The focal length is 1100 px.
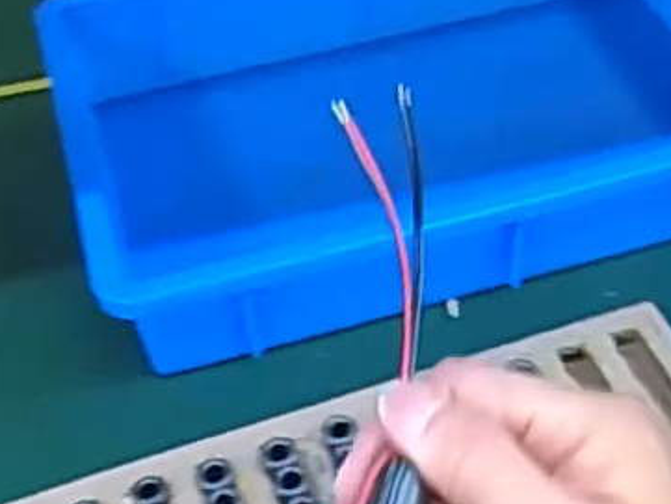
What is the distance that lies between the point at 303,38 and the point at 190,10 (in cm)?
7.9

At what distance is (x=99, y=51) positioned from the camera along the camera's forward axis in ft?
2.423

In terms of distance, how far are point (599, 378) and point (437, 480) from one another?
28.1 cm

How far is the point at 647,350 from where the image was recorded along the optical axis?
1.785 ft

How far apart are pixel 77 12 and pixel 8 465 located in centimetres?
30.3

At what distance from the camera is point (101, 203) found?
57.9cm

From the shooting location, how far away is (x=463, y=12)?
778 millimetres

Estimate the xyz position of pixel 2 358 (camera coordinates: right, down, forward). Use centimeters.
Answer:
(-18.4, 5.9, 61.9)

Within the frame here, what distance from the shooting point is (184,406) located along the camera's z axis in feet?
1.910

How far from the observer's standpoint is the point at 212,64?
30.26 inches

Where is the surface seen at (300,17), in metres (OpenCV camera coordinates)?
(-0.023, -0.158, 0.771)

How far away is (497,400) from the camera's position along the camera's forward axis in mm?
293

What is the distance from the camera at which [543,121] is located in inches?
28.69

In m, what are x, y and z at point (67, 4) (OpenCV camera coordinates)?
(-0.167, -0.153, 0.718)

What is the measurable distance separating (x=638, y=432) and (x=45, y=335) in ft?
1.387

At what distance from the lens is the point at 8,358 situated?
61.9 centimetres

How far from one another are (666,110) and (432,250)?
0.725 ft
